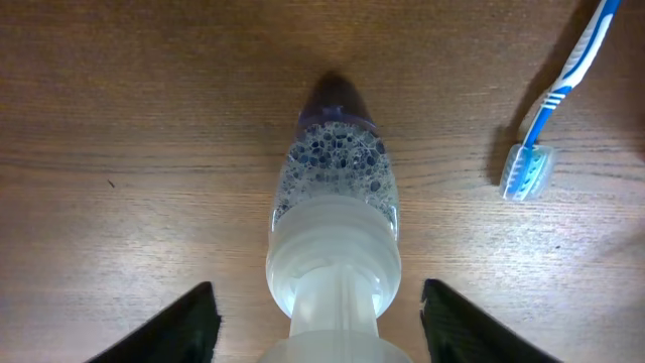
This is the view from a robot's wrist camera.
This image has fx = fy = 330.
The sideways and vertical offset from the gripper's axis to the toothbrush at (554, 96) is 13.2 centimeters right and 3.5 centimeters up.
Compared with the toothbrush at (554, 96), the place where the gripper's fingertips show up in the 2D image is lower.
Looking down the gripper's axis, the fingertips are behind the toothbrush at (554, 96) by 11.8 centimeters.
